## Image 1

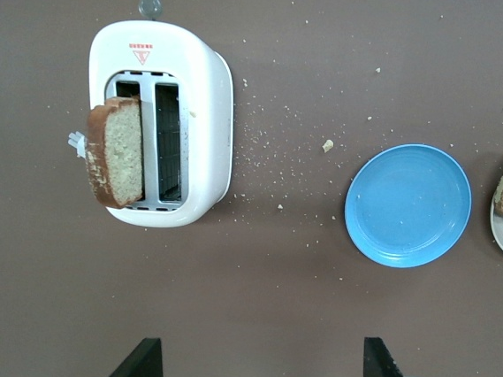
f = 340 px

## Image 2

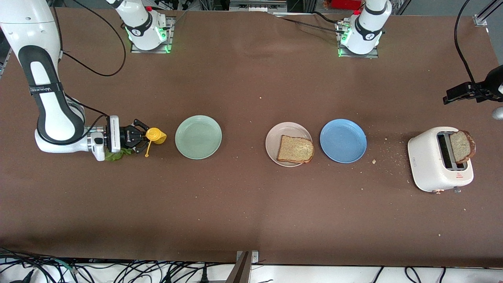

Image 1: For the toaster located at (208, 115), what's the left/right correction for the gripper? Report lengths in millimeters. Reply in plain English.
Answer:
The side offset from the fingertips to the toaster located at (208, 115) works out to 75 mm left.
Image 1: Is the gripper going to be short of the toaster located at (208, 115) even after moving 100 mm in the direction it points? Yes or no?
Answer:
Yes
